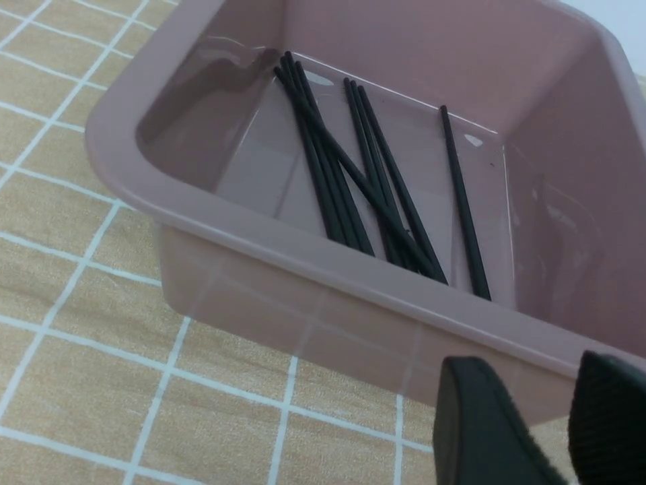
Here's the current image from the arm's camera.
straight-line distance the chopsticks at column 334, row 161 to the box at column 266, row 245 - 19.5 cm
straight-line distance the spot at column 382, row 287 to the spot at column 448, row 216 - 20.3 cm
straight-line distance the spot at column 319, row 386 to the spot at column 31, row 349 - 11.8 cm
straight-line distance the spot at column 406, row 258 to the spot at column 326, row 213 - 5.0 cm
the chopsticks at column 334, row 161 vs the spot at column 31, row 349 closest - The spot at column 31, row 349
